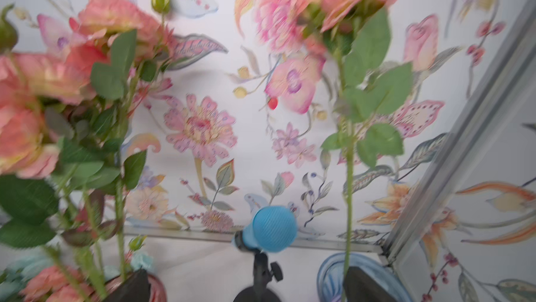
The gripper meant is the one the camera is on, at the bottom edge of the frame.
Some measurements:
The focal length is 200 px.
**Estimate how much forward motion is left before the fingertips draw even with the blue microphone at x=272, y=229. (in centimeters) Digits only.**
9.4

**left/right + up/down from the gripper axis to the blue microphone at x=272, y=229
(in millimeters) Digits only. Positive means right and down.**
26, 53

